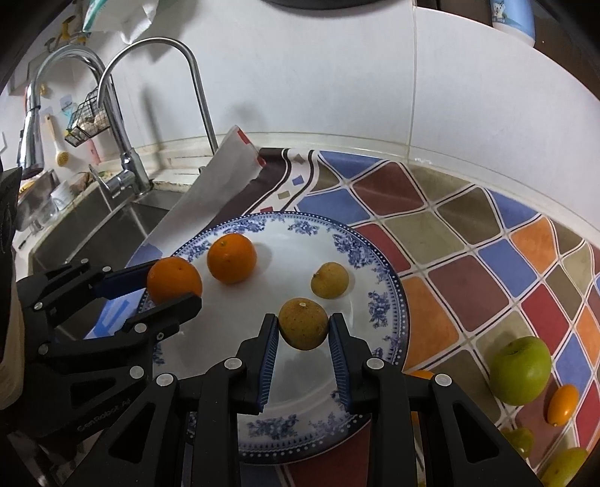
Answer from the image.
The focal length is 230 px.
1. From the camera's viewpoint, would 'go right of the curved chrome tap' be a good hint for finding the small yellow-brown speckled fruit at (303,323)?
yes
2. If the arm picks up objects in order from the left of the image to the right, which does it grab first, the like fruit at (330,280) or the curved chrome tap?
the curved chrome tap
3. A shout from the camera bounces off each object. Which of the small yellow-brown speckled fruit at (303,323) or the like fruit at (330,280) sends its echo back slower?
the like fruit
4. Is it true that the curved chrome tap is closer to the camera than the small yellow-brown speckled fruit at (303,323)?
no
